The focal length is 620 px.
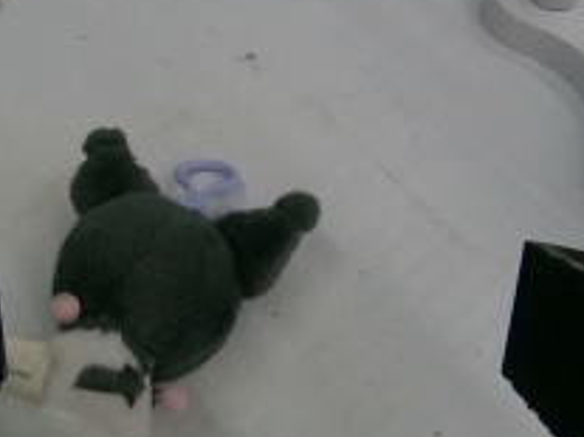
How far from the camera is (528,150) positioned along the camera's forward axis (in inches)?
11.25

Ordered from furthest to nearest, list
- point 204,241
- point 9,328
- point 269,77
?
point 269,77
point 9,328
point 204,241

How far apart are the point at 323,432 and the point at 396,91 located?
0.539 feet

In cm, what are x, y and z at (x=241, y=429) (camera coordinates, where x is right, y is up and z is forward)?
(-1.7, -7.2, 20.4)

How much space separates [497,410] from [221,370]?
0.09m

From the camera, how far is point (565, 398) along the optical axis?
0.09m

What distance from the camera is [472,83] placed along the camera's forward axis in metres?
0.31

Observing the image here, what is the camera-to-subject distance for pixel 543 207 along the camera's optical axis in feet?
0.88

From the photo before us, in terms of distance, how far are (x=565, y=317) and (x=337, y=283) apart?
147 millimetres

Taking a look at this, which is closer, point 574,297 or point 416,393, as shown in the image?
point 574,297

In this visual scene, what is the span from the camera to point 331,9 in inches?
12.96

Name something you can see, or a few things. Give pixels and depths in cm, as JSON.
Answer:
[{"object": "plush toy", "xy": [156, 280], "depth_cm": 17.7}]

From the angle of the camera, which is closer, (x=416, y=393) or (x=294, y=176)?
(x=416, y=393)

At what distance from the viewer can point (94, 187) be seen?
0.678 feet

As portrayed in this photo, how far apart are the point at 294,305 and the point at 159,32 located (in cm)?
16.6

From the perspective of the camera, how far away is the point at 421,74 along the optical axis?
1.007 feet

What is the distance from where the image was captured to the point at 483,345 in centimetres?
23.2

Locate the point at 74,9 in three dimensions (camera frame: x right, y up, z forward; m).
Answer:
(-0.116, 0.112, 0.320)
